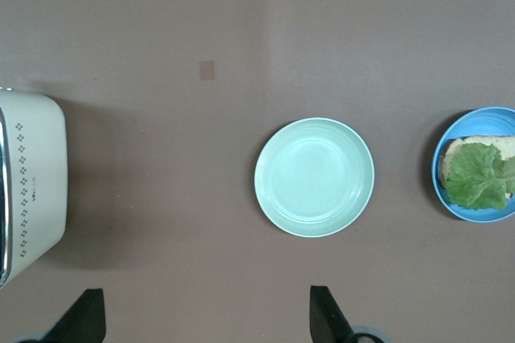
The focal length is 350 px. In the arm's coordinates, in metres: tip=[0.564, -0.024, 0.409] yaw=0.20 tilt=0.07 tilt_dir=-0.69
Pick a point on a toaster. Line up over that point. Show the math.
Toaster: pixel (4, 141)
Spot straight below the gripper: (213, 165)
Gap right in the picture ~ -0.230 m
Gap up in the picture ~ 0.060 m
Picture right, in the arm's axes = (cos(yaw), sin(yaw)) = (cos(0.20), sin(0.20)) = (0.980, 0.199)
Picture up, in the arm's axes = (-sin(yaw), cos(yaw)) = (-0.199, 0.980)
Move = gap right * picture right + gap up * picture up = -0.230 * (0.980, 0.199) + 0.060 * (-0.199, 0.980) = (-0.237, 0.013) m
Target = tip + move = (0.564, -0.024) + (-0.237, 0.013) = (0.327, -0.011) m
Length of the move = sqrt((-0.237)**2 + 0.013**2) = 0.237 m
Already lined up (within 0.02 m)? 0.237 >= 0.02, so no
